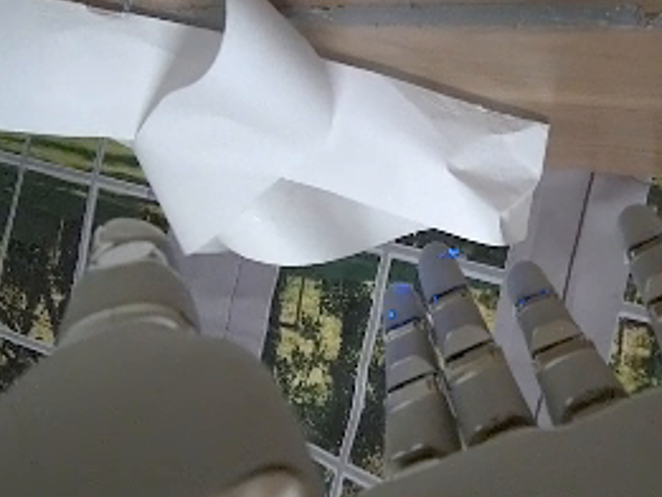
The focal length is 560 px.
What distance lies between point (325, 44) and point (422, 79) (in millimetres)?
57

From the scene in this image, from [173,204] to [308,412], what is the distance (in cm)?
24.0

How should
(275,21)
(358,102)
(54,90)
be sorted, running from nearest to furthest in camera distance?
(275,21)
(358,102)
(54,90)

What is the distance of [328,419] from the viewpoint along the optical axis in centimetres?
55.8

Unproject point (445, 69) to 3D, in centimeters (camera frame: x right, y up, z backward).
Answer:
(6.3, 8.8, -30.2)

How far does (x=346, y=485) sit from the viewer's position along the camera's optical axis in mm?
539

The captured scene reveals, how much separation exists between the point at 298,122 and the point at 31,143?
61.2 cm

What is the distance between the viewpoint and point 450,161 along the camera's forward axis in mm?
325

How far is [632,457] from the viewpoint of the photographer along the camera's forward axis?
58 mm

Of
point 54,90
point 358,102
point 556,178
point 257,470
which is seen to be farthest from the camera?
point 556,178

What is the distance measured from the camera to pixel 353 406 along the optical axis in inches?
21.39

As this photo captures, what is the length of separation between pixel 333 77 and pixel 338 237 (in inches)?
6.50

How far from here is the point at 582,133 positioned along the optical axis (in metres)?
0.358

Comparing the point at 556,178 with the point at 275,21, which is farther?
the point at 556,178

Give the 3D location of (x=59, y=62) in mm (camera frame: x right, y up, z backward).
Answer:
(-141, 91, -343)

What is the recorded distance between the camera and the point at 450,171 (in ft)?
1.069

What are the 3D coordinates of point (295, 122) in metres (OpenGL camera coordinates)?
(-0.015, 0.059, -0.303)

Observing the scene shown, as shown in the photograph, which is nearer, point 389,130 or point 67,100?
point 389,130

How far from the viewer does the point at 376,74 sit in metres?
0.314

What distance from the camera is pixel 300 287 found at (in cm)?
58.5

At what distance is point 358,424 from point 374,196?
0.269m

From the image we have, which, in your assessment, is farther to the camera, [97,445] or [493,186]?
[493,186]

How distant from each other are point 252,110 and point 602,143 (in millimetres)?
238
